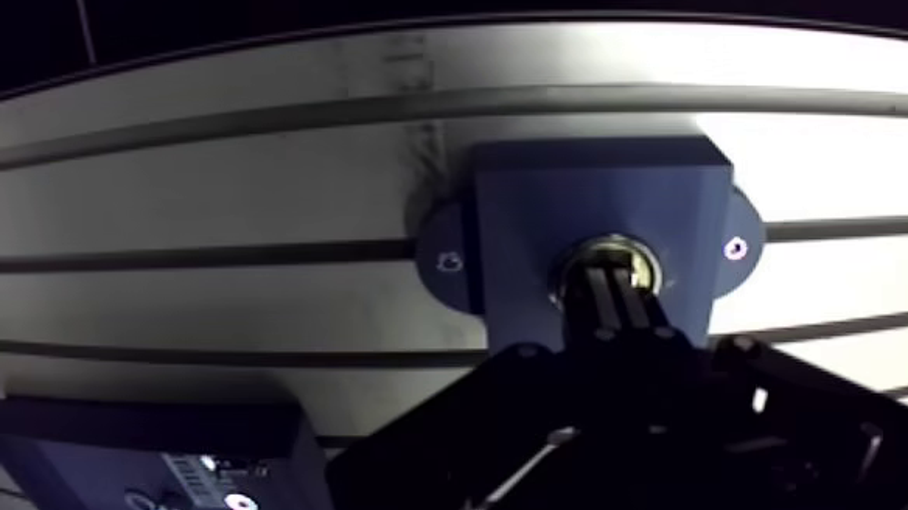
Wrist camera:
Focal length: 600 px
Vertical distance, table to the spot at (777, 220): 0.0 centimetres.
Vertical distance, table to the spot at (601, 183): 2.5 centimetres.
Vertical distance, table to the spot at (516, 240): 2.6 centimetres.
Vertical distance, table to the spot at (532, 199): 2.5 centimetres.
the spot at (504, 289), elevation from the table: 2.7 centimetres.
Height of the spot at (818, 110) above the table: 0.0 centimetres.
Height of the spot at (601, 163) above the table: 2.1 centimetres.
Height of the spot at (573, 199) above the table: 2.5 centimetres.
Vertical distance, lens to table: 17.6 centimetres.
